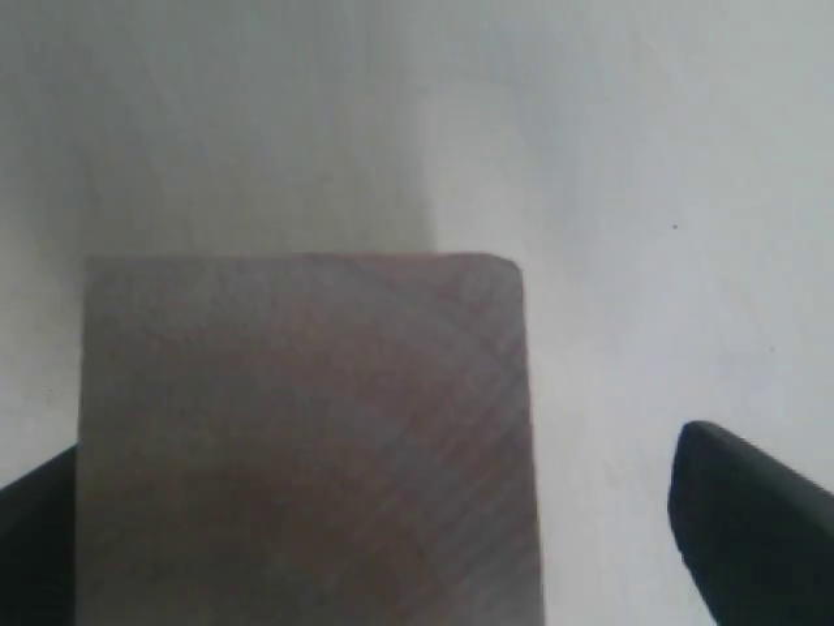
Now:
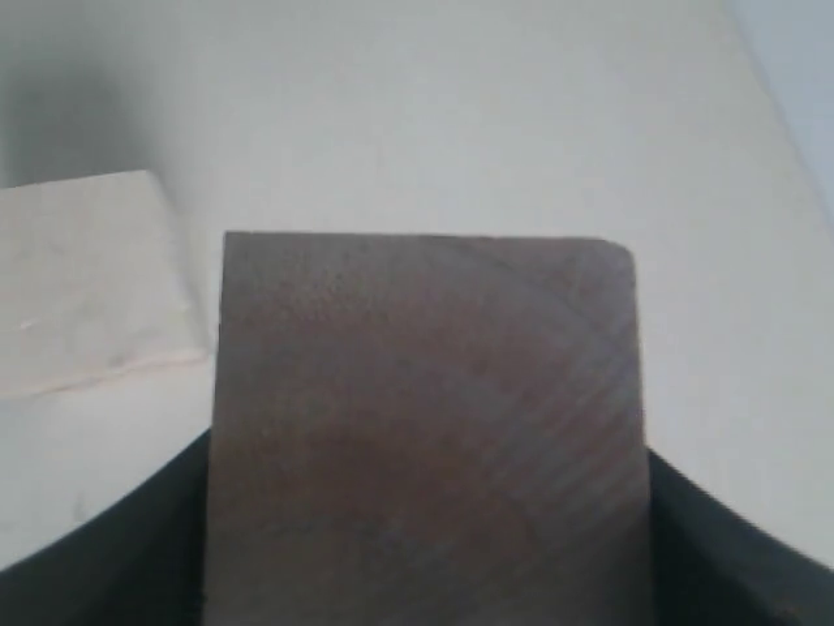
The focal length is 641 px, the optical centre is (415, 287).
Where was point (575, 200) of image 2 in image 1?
[813, 91]
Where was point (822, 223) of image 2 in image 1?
out of view
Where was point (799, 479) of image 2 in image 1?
out of view
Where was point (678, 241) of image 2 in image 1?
out of view
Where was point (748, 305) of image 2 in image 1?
out of view
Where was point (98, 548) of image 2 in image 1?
on the gripper
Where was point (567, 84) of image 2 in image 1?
out of view
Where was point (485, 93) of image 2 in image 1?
out of view
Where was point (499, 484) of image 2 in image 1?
moved
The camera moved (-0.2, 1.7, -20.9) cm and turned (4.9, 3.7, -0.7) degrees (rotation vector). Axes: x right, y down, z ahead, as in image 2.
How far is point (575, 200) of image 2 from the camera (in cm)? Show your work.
Same point in image 1: (813, 91)
Lens distortion: small
With the camera's turn undone = (813, 91) rotated by (-4.9, -3.7, 0.7) degrees = (752, 160)
Disparity in x = 752 - 575 = 177 px
Pixels from centre = 752 - 415 = 337 px
Depth = (focal length · move right - pixels from centre · move ahead) / disparity = (641 · (-0.2) - 337 · (-20.9)) / 177 = (-128.2 - (-7043.3)) / 177 = 6915.1 / 177 = 39.1 cm
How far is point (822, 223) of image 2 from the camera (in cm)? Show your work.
Same point in image 1: out of view, so can't triangulate
Estimated depth ≈ 42.7 cm
